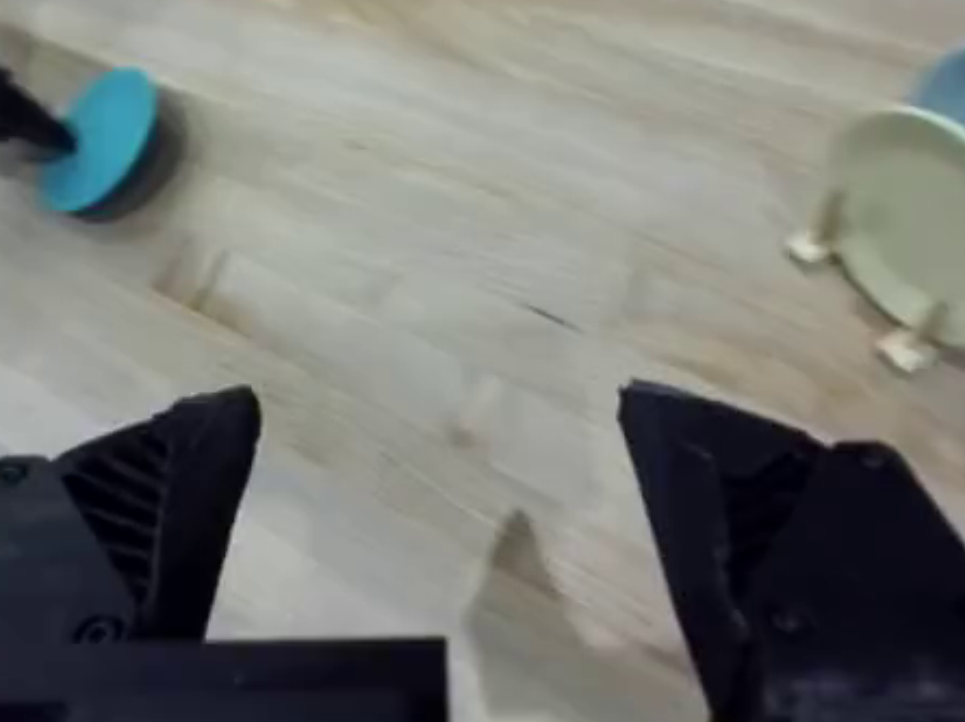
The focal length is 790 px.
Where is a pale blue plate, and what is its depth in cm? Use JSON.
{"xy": [109, 120], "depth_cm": 56.2}
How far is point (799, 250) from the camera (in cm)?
41.3
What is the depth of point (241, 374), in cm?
49.0
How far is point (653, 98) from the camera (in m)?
0.48
